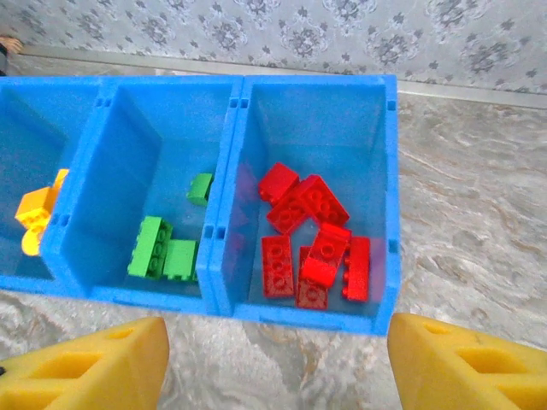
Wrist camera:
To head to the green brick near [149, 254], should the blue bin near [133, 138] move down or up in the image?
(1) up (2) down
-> 2
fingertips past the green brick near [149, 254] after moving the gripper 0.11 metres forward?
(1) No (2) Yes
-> 1
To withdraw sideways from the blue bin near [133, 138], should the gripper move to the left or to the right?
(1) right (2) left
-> 1
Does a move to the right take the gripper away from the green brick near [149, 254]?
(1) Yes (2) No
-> 1
